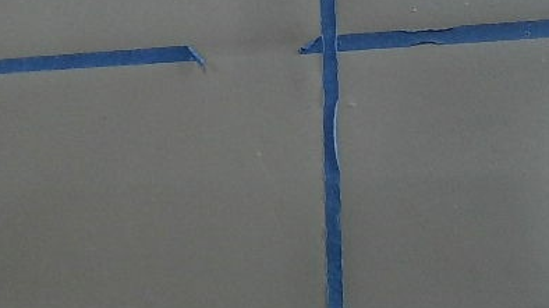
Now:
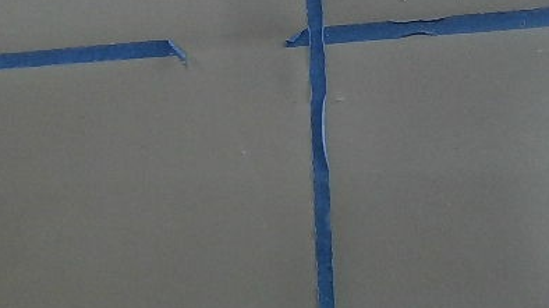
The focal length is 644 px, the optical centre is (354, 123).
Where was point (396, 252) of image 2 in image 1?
[403, 252]
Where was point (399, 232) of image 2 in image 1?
[406, 232]
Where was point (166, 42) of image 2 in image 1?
[186, 48]
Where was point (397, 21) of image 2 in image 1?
[407, 30]
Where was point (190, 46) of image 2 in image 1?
[208, 52]
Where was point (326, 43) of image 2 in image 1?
[339, 51]
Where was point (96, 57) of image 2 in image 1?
[119, 62]
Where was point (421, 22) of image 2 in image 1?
[430, 32]
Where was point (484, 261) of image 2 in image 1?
[488, 262]
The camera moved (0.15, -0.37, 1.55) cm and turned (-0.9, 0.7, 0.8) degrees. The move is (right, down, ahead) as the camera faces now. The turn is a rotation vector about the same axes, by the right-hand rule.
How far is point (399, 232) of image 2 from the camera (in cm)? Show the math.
Match in image 1: (406, 232)
Lens distortion: small
Without the rotation = (406, 232) rotated by (0.9, -0.7, -0.8) degrees = (399, 221)
Parallax in y = 221 - 232 = -11 px
Pixels from centre = 221 - 123 = 98 px
Depth = (focal length · move down - pixels from centre · move ahead) / parallax = (644 · (-0.37) - 98 · 1.55) / (-11) = (-238.28 - 151.9) / (-11) = -390.18 / (-11) = 35.5 cm
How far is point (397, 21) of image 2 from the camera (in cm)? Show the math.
Match in image 1: (407, 30)
Lens distortion: small
Without the rotation = (407, 30) rotated by (0.9, -0.7, -0.8) degrees = (398, 19)
Parallax in y = 19 - 21 = -2 px, too small to triangulate
Depth by eye ≈ 35.8 cm
